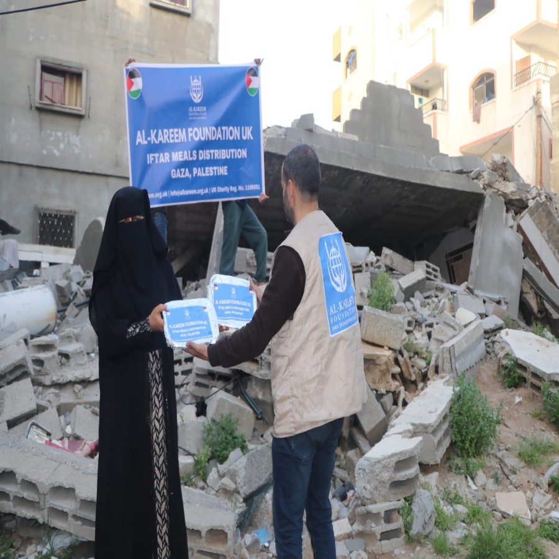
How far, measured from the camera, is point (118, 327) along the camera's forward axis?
2402 mm

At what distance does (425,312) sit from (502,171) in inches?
184

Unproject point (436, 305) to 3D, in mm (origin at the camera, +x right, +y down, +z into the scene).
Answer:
(2189, 367, 6910)

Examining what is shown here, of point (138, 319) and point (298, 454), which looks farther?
point (138, 319)

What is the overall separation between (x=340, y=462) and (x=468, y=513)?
3.48 ft

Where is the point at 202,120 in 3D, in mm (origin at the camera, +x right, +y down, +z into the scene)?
(-735, -1527, 4766)

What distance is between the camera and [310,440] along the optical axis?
2.10 m

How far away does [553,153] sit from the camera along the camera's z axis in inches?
616

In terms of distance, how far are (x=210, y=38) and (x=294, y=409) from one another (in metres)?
14.6

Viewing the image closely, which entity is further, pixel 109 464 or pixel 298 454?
pixel 109 464

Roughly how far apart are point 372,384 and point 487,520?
1571 millimetres

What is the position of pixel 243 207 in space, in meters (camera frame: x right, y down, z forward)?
(-0.36, -0.73, 5.04)

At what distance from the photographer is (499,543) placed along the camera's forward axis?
10.1ft

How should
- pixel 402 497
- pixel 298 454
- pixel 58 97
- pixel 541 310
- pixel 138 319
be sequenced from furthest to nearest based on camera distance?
pixel 58 97
pixel 541 310
pixel 402 497
pixel 138 319
pixel 298 454

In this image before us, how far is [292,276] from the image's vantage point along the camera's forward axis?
6.77 feet

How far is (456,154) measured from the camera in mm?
23109

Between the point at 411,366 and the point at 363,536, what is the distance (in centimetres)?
224

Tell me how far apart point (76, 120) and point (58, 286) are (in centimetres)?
682

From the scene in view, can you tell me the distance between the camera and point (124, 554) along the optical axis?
2.48 meters

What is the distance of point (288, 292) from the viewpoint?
2059 millimetres

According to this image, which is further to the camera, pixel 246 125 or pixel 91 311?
pixel 246 125

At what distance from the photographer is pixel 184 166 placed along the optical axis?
471 cm

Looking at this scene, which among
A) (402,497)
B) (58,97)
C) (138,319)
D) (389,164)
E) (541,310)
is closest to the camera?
(138,319)
